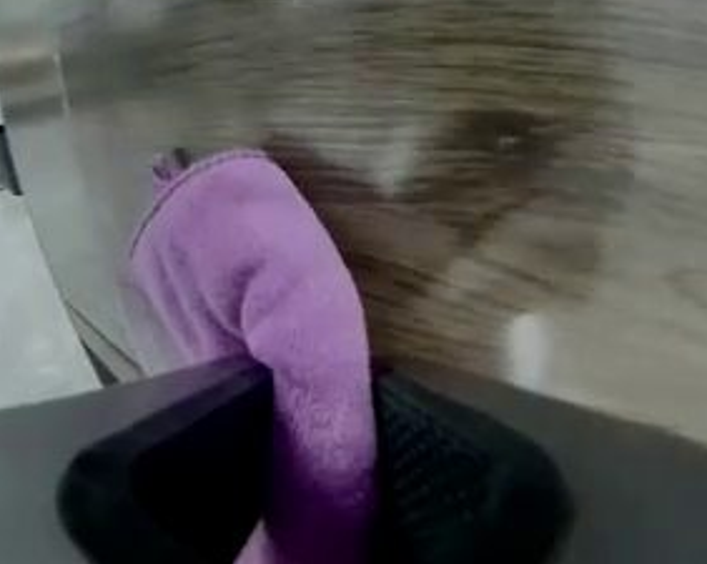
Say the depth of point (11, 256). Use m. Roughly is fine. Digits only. 0.88
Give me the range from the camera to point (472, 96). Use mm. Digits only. 68
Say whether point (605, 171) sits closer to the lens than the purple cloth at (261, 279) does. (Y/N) Y
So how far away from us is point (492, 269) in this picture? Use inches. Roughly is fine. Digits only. 3
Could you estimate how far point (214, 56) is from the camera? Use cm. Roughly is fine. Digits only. 9
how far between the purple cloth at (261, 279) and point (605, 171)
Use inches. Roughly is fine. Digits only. 3
